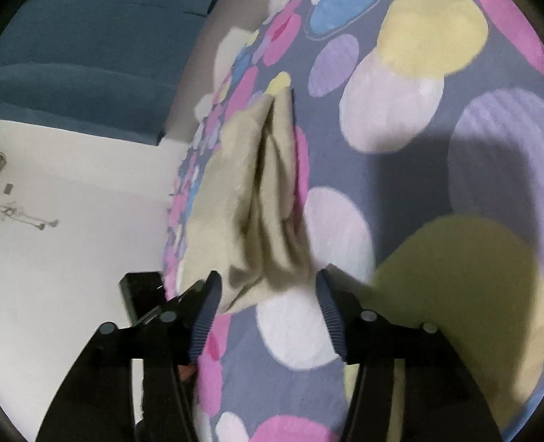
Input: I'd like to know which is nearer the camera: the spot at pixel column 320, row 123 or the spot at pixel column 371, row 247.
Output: The spot at pixel column 371, row 247.
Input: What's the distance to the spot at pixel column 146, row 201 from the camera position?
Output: 121.2 cm.
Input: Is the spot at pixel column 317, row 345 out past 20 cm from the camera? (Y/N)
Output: N.
